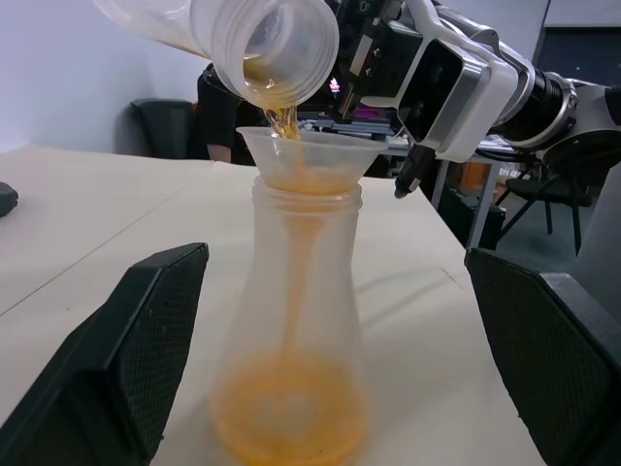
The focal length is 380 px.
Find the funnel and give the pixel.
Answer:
[308,155]

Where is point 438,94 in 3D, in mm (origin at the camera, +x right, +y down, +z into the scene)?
(59, -65, 175)

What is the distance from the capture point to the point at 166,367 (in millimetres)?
72

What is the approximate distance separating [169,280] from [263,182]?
0.08 m

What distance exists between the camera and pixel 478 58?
0.555ft

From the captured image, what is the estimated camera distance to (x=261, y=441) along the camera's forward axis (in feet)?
0.64

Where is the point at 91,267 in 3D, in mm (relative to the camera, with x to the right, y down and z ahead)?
(-205, 31, 358)

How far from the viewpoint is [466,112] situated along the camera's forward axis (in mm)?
173

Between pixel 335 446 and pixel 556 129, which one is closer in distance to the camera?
pixel 335 446

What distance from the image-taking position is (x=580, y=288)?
70mm

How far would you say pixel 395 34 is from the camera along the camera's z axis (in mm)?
168

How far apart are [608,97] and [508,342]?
0.30 meters

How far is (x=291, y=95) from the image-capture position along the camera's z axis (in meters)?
0.17

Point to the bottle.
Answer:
(296,329)

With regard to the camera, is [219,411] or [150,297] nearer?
[150,297]

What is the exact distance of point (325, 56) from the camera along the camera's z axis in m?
0.16

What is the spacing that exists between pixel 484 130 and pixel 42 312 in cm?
32.5

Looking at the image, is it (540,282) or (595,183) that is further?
(595,183)
